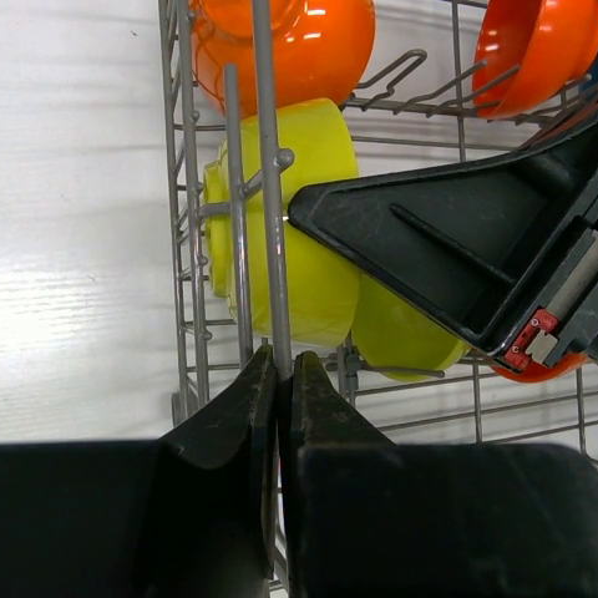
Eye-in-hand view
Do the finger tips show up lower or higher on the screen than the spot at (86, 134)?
The finger tips are lower in the picture.
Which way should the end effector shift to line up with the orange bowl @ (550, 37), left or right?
It's right for the orange bowl @ (550, 37).
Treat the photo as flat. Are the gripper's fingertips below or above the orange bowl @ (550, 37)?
In the photo, the gripper's fingertips are below the orange bowl @ (550, 37).
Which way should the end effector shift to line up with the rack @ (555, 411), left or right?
It's right for the rack @ (555, 411).
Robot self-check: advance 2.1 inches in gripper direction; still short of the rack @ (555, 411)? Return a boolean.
true
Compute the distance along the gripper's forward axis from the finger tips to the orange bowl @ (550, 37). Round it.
I'd say 9 inches.
